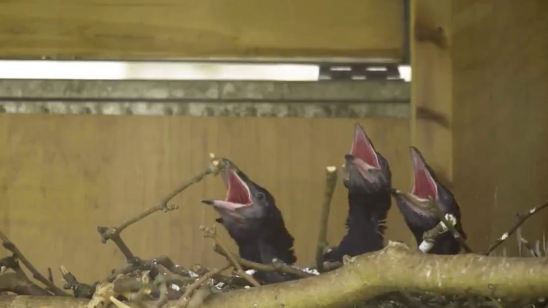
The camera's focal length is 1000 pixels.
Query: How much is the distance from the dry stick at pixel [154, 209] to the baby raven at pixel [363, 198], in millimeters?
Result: 289
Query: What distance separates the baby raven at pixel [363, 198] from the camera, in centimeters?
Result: 134.7
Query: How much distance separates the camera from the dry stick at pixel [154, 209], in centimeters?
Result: 124.4
